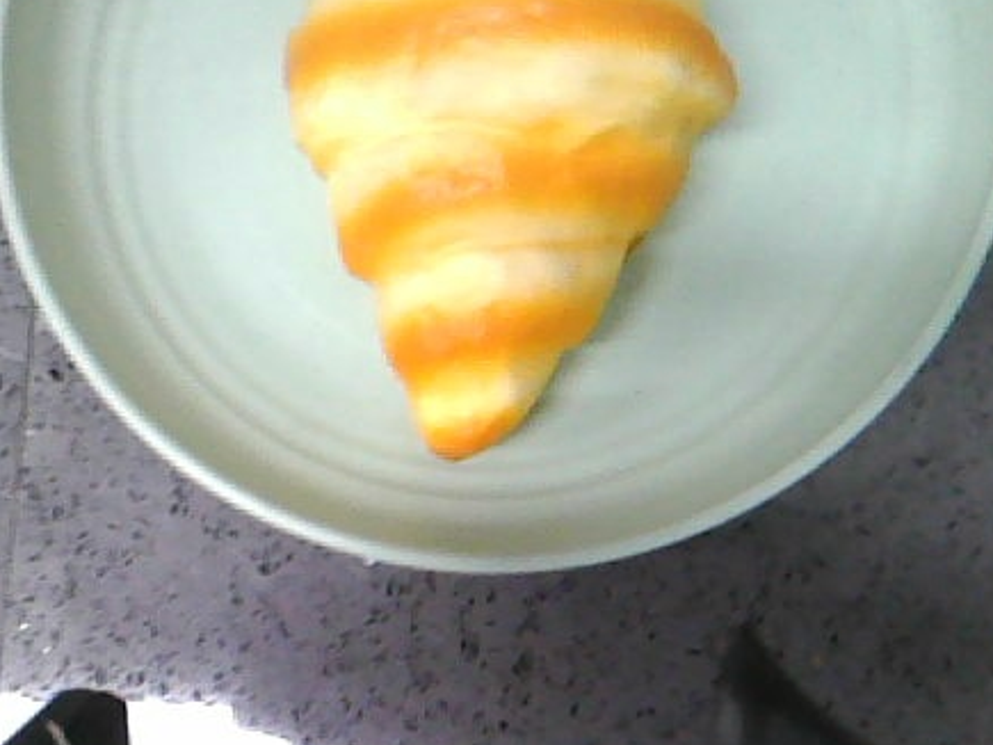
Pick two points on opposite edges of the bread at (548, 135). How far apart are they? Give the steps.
Physical span: about 7.7 cm
Opposite edges: (337, 223), (729, 61)
Apparent span = sqrt((729 - 337)^2 + (223 - 61)^2) = 424 px
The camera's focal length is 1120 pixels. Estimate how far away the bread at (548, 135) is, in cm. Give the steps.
Depth = focal length * physical span / apparent span = 1120 * 7.7 / 424 = 20.3 cm
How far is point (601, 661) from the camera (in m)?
0.230
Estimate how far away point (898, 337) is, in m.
0.208
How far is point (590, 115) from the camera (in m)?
0.192
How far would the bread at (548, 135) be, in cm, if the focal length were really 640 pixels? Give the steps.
Depth = focal length * physical span / apparent span = 640 * 7.7 / 424 = 11.6 cm
